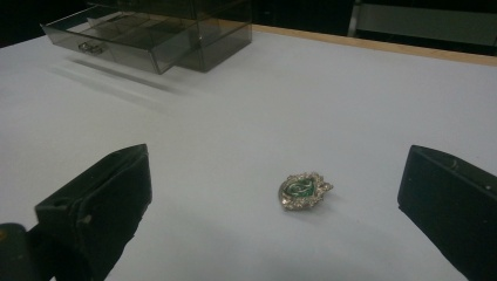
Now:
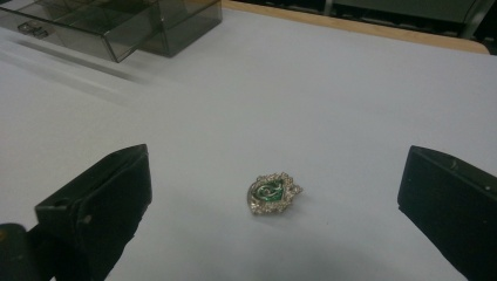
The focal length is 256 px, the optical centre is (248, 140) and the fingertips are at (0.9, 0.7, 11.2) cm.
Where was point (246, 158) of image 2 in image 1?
[277, 160]
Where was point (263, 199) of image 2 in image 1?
[294, 195]
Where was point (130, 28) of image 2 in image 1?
[171, 46]
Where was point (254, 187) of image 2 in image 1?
[286, 185]
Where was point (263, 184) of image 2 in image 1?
[294, 182]
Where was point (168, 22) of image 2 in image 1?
[205, 41]
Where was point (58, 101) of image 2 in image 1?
[105, 108]
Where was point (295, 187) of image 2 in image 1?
[326, 184]
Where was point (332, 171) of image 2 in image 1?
[361, 172]
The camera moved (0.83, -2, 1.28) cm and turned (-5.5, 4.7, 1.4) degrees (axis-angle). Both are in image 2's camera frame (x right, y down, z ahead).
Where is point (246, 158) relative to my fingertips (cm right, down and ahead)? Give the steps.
In image 1: (277, 160)
Lens distortion: small
Without the rotation = (277, 160) rotated by (5.5, -4.7, -1.4) degrees = (256, 135)
Disparity in y = 135 - 158 = -23 px
Pixels from centre = 135 - 140 = -5 px
Depth = (focal length × move down - pixels from centre × move ahead) / disparity = (256 × (-2) - (-5) × 1.28) / (-23) = (-512 - (-6.4)) / (-23) = -505.6 / (-23) = 22.0 cm
Right of the camera = (x - centre x) × depth / focal length = (246 - 248) × 22.0 / 256 = -0.2 cm
Down from the camera = (y - centre y) × depth / focal length = (158 - 140) × 22.0 / 256 = 1.5 cm
From the fingertips = (right, down, depth) - fingertips = (-0.2, 1.5, 22.0) - (0.9, 0.7, 11.2) = (-1.1, 0.8, 10.8) cm
Would the fingertips close on that exact spot? no
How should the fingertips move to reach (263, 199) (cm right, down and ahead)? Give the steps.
In image 1: (294, 195)
Lens distortion: small
Without the rotation = (294, 195) rotated by (5.5, -4.7, -1.4) degrees = (273, 168)
Disparity in y = 168 - 199 = -31 px
Pixels from centre = 168 - 140 = 28 px
Depth = (focal length × move down - pixels from centre × move ahead) / disparity = (256 × (-2) - 28 × 1.28) / (-31) = (-512 - 35.84) / (-31) = -547.84 / (-31) = 17.7 cm
Right of the camera = (x - centre x) × depth / focal length = (263 - 248) × 17.7 / 256 = 1.0 cm
Down from the camera = (y - centre y) × depth / focal length = (199 - 140) × 17.7 / 256 = 4.1 cm
From the fingertips = (right, down, depth) - fingertips = (1.0, 4.1, 17.7) - (0.9, 0.7, 11.2) = (0.1, 3.4, 6.5) cm
Would the fingertips close on that exact spot? no
